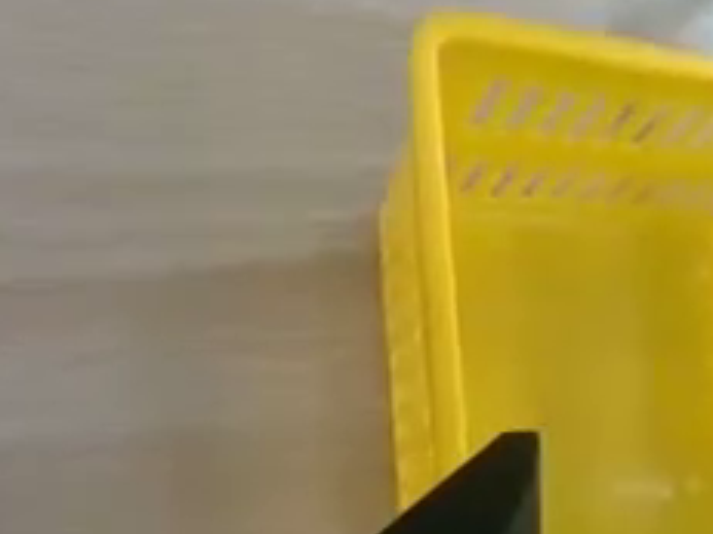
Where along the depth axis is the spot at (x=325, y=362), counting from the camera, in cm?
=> The camera is 20.7 centimeters from the spot at (x=325, y=362).
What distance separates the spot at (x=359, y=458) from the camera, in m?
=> The spot at (x=359, y=458) sits about 0.202 meters away.
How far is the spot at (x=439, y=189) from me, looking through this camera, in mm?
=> Approximately 163 millimeters.
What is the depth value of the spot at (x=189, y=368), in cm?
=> It's roughly 20.0 centimeters from the lens.
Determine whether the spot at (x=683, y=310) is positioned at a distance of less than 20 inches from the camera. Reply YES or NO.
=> YES
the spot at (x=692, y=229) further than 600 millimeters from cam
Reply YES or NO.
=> NO
